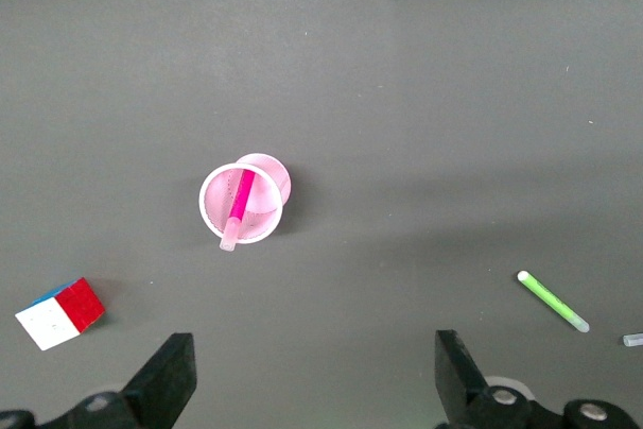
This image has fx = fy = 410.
> Work out how far the gripper fingertips are from the pink marker @ x=229, y=236.
30.1 cm
> Left of the end effector or right of it, where's the pink cup?
left
> how far do the fingers have to go forward to get to the pink cup
30.1 cm
